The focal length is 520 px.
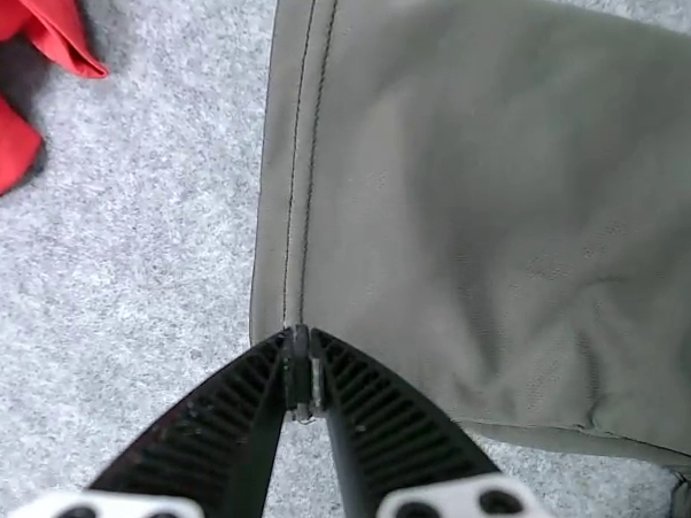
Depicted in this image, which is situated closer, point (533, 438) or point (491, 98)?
point (491, 98)

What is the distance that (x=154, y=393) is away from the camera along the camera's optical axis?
218 mm

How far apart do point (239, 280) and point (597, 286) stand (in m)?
0.138

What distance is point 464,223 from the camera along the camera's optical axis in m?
0.197

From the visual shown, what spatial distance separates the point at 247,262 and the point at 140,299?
0.046 m

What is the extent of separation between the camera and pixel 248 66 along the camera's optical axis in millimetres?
179

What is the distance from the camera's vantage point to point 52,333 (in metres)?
0.209

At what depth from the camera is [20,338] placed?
0.686 feet

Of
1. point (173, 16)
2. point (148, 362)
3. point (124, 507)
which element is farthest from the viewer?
point (148, 362)

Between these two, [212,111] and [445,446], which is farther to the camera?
[212,111]

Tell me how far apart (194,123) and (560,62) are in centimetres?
12.8

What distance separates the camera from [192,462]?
8.5cm

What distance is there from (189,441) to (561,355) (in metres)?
0.168

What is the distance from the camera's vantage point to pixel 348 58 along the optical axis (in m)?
0.179

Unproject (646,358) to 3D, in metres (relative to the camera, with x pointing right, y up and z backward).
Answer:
(0.120, -0.040, -0.214)

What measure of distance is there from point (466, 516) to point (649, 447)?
0.194 meters

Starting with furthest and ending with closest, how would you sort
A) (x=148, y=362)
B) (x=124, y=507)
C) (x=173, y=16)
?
(x=148, y=362) > (x=173, y=16) > (x=124, y=507)

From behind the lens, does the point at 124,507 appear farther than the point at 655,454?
No

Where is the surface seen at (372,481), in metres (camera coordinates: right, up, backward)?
(0.004, -0.035, -0.082)

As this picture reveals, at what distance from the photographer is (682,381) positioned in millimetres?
217

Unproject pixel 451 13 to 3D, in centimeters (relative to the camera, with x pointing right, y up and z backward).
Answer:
(3.5, 8.2, -17.6)

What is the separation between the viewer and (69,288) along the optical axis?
0.665ft

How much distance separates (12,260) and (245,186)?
3.77 inches
